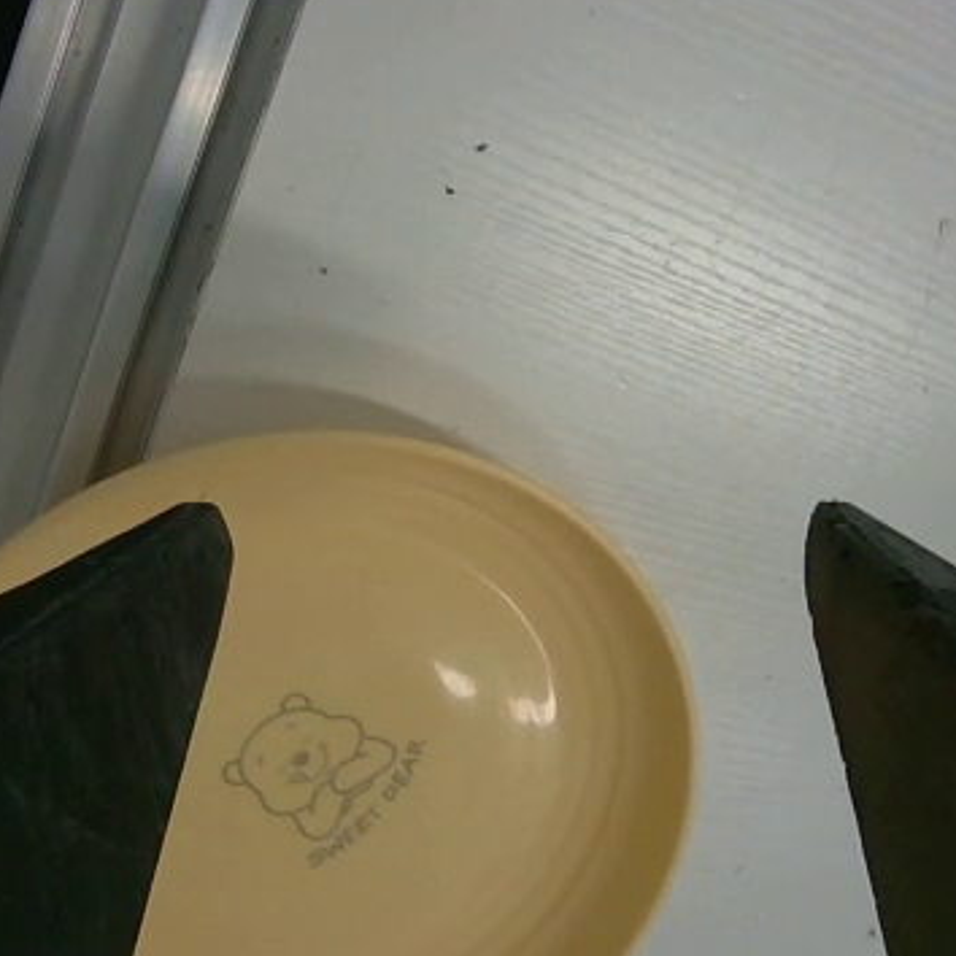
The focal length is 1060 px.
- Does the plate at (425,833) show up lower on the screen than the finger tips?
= yes
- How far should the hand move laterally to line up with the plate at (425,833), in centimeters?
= left by 3
